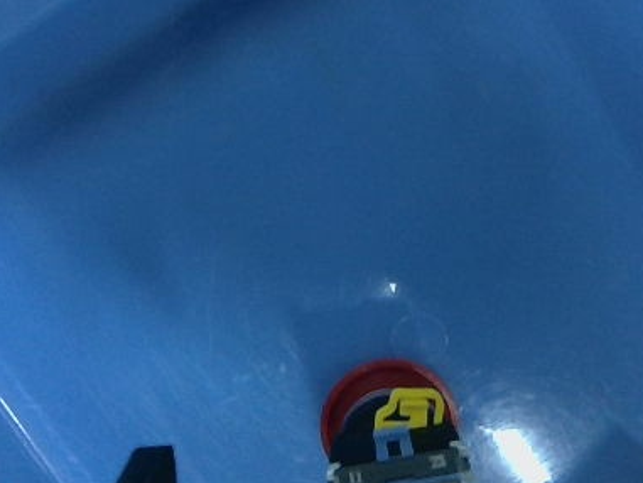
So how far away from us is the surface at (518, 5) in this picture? ~19.4 centimetres
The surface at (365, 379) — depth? ~21.3 centimetres
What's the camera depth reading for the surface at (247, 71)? ~19.8 centimetres
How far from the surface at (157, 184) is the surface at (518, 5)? ~10.4 centimetres
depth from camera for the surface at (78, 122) ~20.1 centimetres
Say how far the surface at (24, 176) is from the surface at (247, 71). ~6.3 centimetres
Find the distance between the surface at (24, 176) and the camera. ~20.3 centimetres
